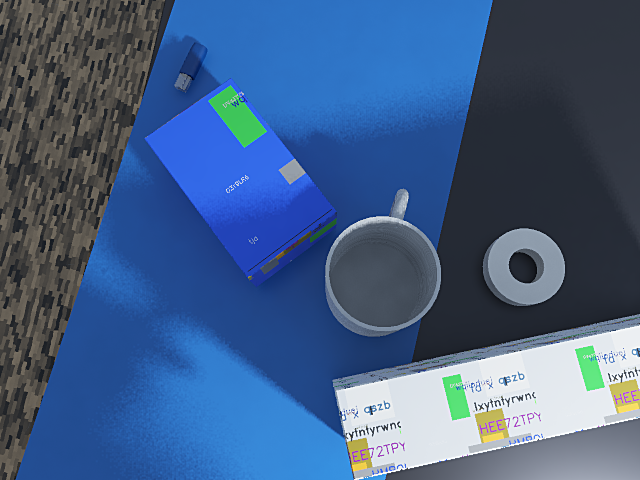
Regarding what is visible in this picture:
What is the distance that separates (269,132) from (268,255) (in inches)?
4.28

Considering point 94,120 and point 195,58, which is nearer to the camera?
point 195,58

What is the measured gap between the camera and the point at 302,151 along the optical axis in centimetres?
59.9

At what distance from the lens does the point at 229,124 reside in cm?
53.8

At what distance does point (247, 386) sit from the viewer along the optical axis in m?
0.557

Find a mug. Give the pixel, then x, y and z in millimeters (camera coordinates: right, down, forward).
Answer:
(382, 273), at (58, 31, 571)

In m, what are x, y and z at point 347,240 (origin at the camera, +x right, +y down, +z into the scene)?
(0.023, 0.000, 0.512)

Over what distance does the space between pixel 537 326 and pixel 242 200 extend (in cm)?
29.1

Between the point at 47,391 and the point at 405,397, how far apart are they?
0.358m

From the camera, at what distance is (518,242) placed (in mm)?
560

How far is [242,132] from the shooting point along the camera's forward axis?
53.7 cm

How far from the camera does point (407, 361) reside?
559mm

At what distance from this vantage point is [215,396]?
555mm

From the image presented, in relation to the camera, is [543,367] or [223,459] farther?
[223,459]

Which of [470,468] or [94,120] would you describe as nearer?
[470,468]

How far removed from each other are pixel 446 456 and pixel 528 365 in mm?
73

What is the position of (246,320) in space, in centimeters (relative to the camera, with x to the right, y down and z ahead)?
(-6.8, 7.4, 56.8)

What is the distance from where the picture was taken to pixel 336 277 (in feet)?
1.873
